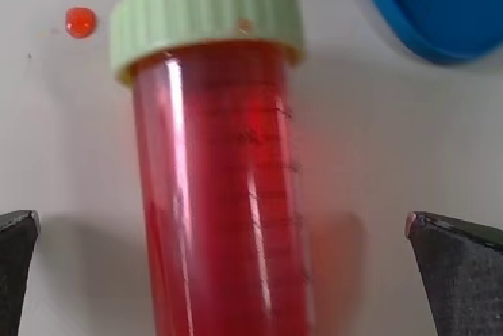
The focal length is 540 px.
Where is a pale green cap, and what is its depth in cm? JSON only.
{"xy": [206, 19], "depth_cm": 8.7}
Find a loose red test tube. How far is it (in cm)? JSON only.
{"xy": [233, 309], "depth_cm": 8.7}
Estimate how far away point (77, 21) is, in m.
0.115
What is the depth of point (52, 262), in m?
0.105
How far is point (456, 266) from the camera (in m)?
0.084
